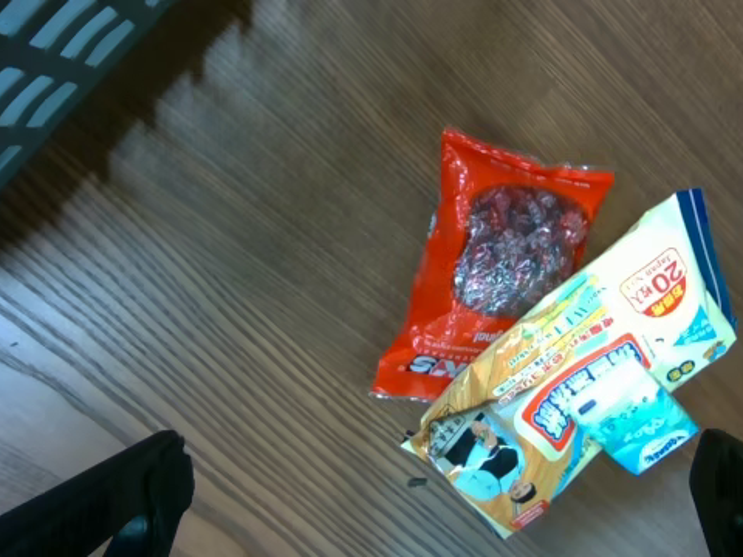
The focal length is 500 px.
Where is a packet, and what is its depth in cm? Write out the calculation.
Pixel: (638, 310)
Opposite edges: (454, 485), (714, 253)
Size in pixels = sqrt((714 - 454)^2 + (485 - 253)^2) = 348 px
Real size: about 20.0 cm
Depth = focal length * real size / size in pixels = 500 * 20.0 / 348 = 28.7 cm
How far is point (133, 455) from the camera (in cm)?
8.0
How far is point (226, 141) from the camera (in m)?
0.274
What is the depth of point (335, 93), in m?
0.280
